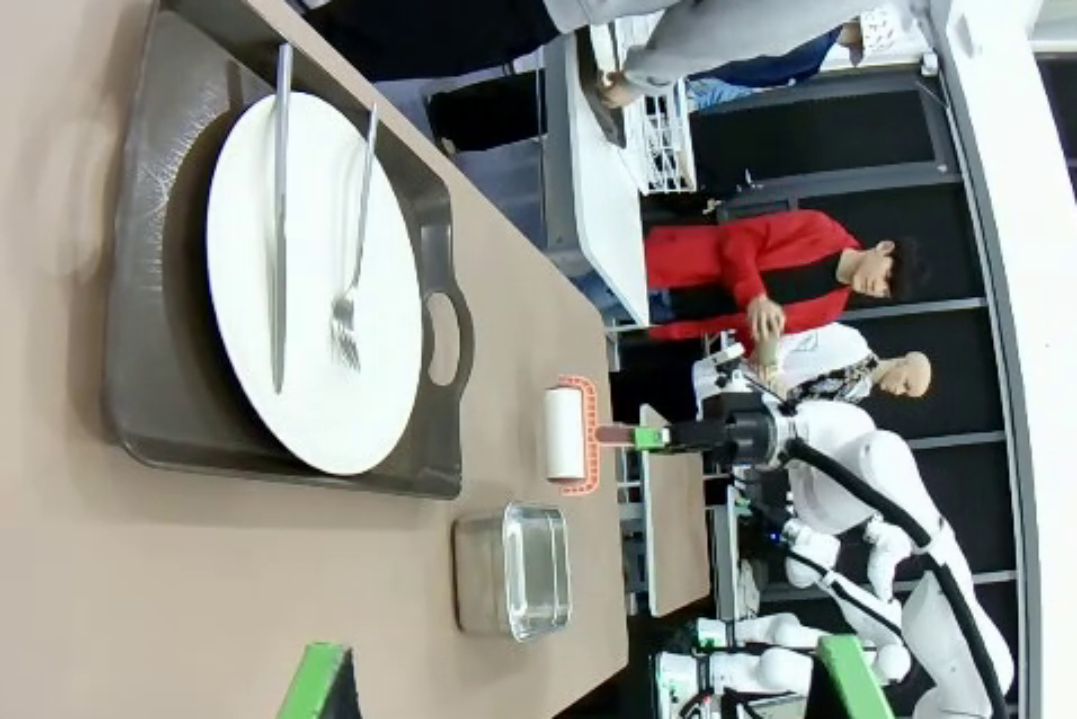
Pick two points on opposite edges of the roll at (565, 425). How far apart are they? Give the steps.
Physical size ~ 10.1 cm
Edges: (565, 386), (565, 478)
Size in the image = 478 - 386 = 92 px
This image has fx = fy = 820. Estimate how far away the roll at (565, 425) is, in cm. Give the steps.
Depth = focal length * physical size / size in the image = 820 * 10.1 / 92 = 90.0 cm
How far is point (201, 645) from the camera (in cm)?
39.7
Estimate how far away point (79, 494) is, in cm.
32.9
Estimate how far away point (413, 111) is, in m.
2.65
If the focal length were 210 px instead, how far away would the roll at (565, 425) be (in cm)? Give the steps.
Depth = focal length * physical size / size in the image = 210 * 10.1 / 92 = 23.1 cm
